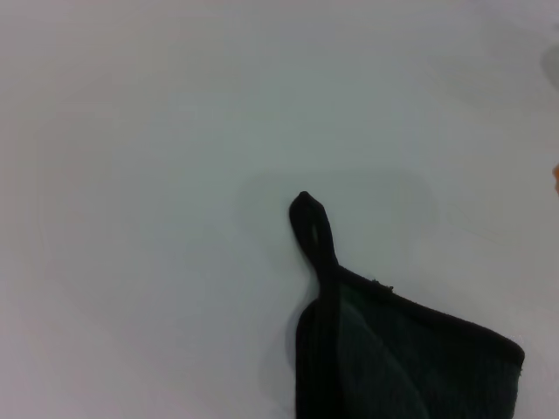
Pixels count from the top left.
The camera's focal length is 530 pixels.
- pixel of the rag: [402, 358]
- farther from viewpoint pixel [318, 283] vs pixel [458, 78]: pixel [458, 78]
